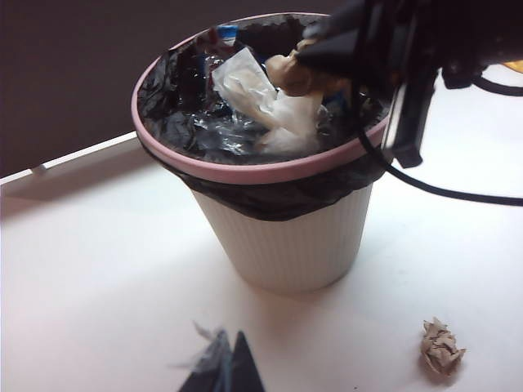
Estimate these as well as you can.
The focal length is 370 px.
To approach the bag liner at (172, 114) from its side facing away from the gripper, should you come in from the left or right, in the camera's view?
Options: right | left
left
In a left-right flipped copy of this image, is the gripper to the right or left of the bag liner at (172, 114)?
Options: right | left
left
